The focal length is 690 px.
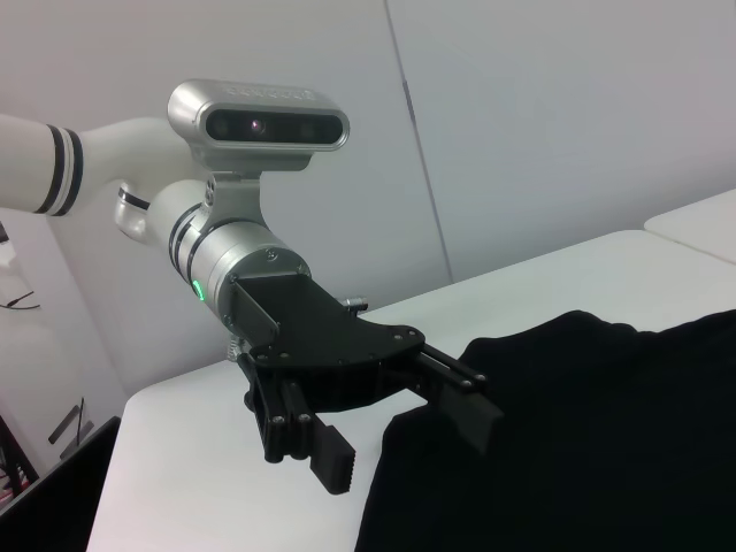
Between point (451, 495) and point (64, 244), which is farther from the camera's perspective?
point (64, 244)

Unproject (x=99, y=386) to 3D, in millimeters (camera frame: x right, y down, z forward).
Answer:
(-335, 133, 856)

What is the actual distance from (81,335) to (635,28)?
2.387 feet

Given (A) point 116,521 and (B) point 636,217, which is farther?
(B) point 636,217

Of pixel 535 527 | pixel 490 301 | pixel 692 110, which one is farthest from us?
pixel 692 110

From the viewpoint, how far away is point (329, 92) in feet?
2.56

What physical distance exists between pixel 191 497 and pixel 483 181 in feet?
1.63

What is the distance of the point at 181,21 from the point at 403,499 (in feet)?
1.79

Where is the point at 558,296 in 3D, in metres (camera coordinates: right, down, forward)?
(0.181, 0.018, 0.689)

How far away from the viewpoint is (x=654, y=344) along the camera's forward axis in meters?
0.55

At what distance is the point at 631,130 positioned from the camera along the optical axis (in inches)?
32.84

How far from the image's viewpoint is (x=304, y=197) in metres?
0.82

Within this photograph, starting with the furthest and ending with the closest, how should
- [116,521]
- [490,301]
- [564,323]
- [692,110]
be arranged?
[692,110] > [490,301] > [564,323] > [116,521]

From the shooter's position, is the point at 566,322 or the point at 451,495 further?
the point at 566,322

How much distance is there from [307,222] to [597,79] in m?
0.37

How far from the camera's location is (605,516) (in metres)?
0.40

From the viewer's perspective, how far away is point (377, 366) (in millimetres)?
298

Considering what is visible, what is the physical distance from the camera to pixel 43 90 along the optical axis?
2.408ft

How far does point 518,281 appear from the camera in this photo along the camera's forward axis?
75.1cm

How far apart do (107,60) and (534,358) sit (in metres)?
0.53

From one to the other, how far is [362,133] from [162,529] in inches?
18.82

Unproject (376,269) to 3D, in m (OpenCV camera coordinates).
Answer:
(0.002, -0.010, 0.862)

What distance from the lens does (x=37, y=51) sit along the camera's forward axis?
722mm
